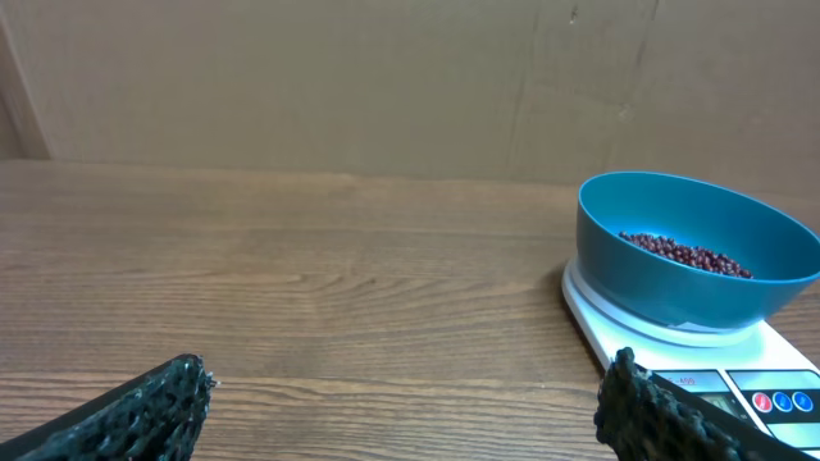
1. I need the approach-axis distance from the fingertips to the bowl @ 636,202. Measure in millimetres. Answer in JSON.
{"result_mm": 299}
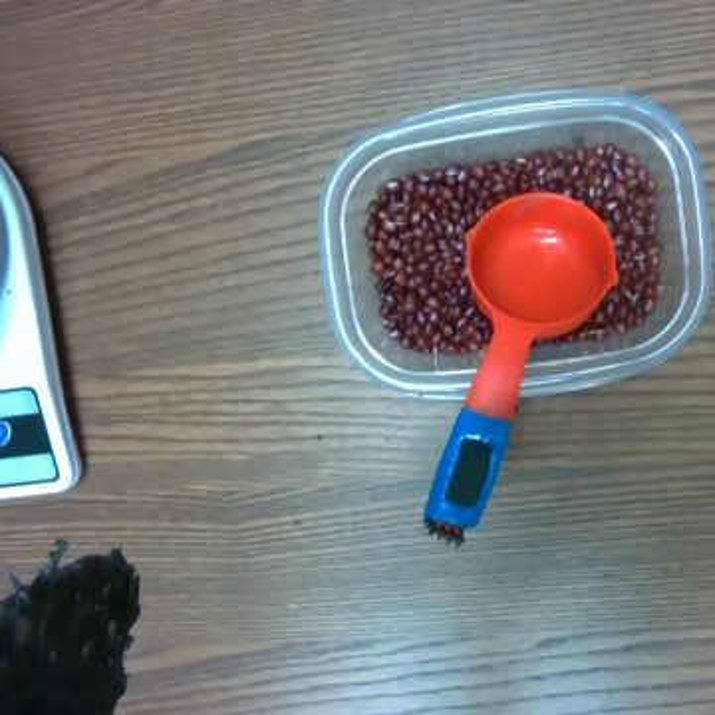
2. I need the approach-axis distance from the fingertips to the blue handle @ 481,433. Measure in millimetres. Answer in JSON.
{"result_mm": 150}
